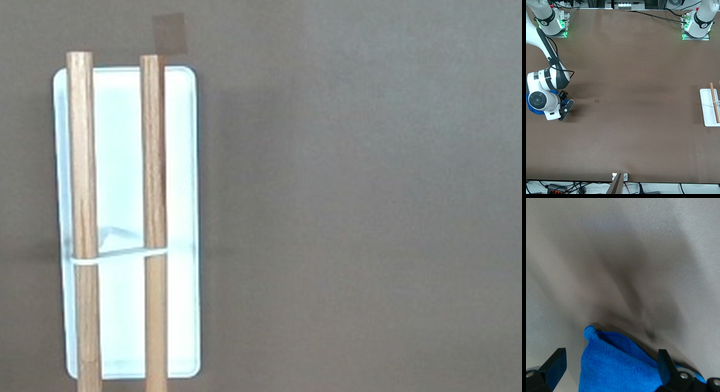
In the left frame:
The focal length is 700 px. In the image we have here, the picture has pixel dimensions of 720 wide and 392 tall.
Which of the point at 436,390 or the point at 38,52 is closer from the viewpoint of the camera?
the point at 38,52

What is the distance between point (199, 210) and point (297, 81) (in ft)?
0.40

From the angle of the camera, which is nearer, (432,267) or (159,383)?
(159,383)

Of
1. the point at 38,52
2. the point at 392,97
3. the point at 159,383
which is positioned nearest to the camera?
the point at 159,383

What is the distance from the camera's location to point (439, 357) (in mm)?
571

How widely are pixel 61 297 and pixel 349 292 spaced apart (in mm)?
227

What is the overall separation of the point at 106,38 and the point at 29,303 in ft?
0.69

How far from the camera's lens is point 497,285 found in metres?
0.57

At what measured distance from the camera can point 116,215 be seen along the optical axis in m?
0.52

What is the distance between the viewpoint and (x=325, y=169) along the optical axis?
0.55m

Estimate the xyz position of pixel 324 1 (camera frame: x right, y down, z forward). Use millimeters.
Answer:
(45, -143, 537)

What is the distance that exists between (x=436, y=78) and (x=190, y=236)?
22.2 cm

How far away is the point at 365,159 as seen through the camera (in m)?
0.55

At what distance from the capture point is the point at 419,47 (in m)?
0.55

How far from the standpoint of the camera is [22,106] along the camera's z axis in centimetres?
51.2

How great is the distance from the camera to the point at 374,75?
546 mm

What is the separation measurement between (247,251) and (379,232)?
0.342 feet

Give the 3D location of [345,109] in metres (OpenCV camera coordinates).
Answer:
(0.062, -0.064, 0.545)

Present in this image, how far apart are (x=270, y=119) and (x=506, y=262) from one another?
0.720 ft

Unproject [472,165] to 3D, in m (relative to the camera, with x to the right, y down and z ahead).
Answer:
(0.161, -0.022, 0.562)

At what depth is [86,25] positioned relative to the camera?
51.4cm

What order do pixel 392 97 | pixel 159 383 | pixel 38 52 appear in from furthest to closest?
pixel 392 97 > pixel 38 52 > pixel 159 383

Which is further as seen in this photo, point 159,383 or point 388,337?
point 388,337
